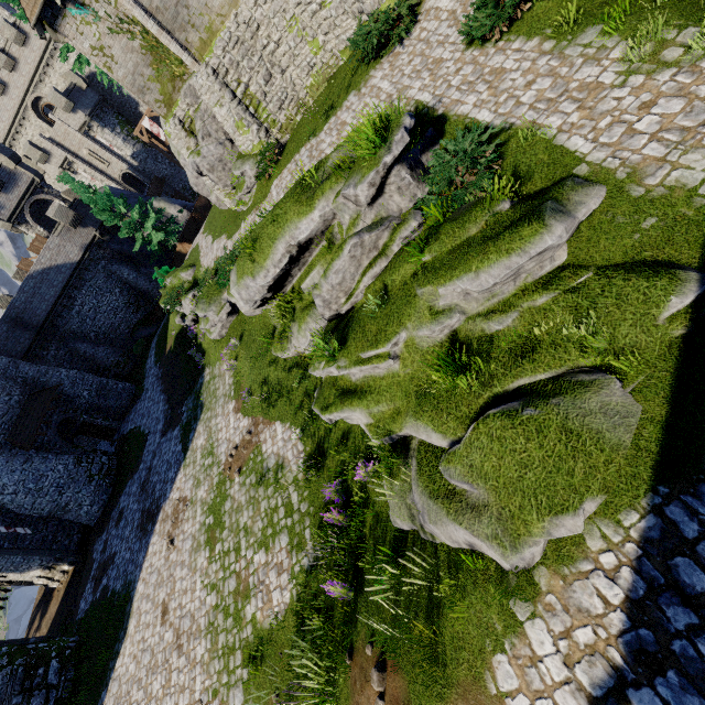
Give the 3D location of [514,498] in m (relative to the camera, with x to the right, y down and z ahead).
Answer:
(2.18, 1.96, 4.73)

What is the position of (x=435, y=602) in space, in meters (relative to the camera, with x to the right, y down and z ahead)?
(1.33, 3.98, 5.62)

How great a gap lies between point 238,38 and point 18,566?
111 feet

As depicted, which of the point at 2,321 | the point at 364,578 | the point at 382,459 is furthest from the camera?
the point at 2,321

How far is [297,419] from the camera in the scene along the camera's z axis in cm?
1261

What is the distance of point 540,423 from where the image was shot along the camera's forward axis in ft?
15.7

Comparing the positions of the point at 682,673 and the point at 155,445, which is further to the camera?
the point at 155,445

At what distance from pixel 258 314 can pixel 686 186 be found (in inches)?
588

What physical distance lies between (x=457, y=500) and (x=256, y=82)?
19.6m

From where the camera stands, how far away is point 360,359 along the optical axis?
25.1ft

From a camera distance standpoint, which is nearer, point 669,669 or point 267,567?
point 669,669

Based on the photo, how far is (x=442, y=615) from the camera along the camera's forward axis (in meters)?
5.39

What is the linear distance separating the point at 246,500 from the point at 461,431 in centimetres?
1003

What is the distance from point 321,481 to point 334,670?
4328 millimetres

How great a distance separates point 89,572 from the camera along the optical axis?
71.0ft

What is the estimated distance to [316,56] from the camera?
52.6 feet

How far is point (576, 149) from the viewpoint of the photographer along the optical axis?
6426 millimetres

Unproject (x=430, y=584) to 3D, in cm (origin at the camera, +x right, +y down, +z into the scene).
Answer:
(130, 388, 590)

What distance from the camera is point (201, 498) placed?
49.4 feet

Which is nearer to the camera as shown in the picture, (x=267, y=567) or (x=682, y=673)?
(x=682, y=673)

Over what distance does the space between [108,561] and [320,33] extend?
29.2 metres

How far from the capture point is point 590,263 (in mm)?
5586

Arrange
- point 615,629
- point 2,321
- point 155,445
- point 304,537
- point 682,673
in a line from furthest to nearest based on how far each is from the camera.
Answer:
point 2,321 > point 155,445 > point 304,537 > point 615,629 > point 682,673
